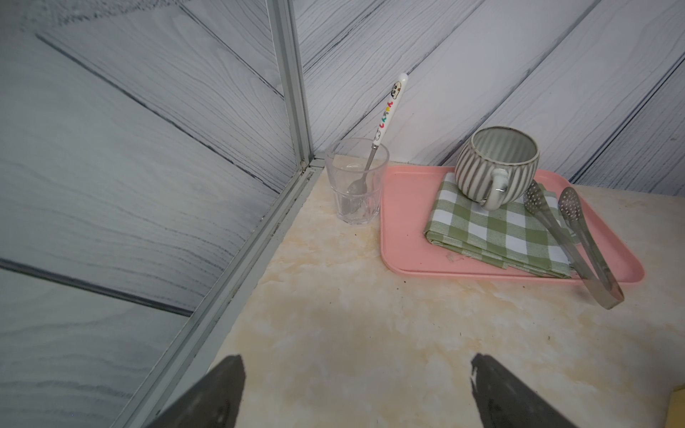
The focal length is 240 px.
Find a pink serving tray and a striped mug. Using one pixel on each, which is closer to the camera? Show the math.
Pink serving tray: pixel (404, 207), depth ≈ 36.8 cm
Striped mug: pixel (496, 162), depth ≈ 30.1 cm
Compare the depths: 30.1 < 36.8
Closer: striped mug
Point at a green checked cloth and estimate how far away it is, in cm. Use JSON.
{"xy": [489, 230], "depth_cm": 31.8}
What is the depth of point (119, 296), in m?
0.23
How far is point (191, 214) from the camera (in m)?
0.29
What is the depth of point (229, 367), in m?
0.08
